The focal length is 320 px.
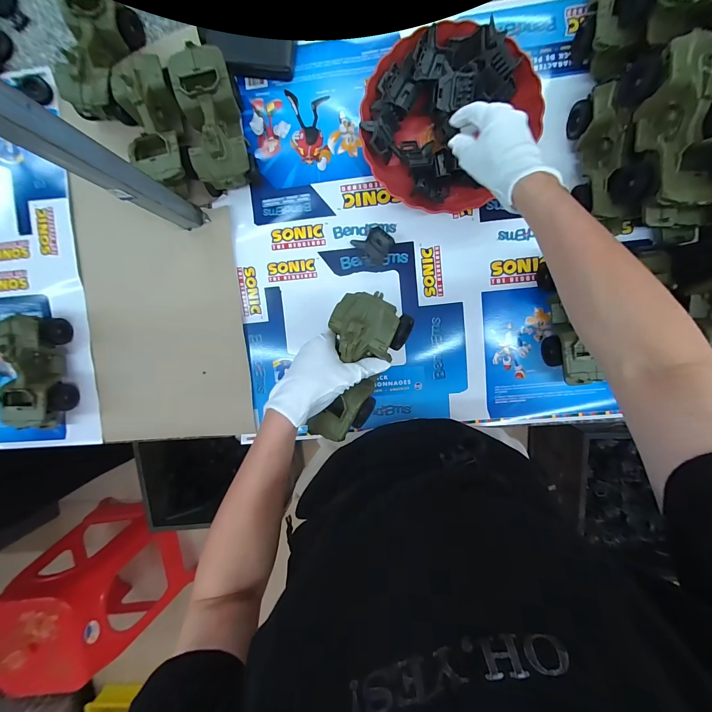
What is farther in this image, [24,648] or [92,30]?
[24,648]

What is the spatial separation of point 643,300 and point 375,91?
0.43m

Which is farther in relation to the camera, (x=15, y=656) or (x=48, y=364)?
(x=15, y=656)

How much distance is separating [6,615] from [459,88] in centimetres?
155.0

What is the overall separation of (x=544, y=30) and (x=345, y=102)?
30.1 cm

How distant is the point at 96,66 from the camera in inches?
18.70

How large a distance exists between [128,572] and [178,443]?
2.318 ft

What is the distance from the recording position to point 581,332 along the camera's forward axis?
1.004 feet

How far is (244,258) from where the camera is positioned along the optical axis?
1.718ft

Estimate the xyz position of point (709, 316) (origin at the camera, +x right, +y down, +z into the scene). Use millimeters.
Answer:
(436, -48, 399)

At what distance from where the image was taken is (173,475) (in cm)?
108.9

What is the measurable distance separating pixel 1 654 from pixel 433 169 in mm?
1551

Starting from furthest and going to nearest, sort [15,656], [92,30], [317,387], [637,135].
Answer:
[15,656] → [92,30] → [637,135] → [317,387]

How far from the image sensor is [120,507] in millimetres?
1351

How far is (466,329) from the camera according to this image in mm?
513

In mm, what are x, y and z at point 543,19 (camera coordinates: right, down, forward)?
(269, -483, 464)

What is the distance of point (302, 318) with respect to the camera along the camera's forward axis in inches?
21.05

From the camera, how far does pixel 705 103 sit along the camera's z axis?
1.119ft

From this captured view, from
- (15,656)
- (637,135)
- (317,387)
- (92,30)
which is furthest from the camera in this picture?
(15,656)

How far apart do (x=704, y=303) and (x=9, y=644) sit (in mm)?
1659

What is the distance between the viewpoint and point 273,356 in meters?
0.55

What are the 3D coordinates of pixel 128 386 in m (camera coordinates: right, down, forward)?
(-0.416, 0.055, 0.591)

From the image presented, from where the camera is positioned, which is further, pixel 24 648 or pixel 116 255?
pixel 24 648
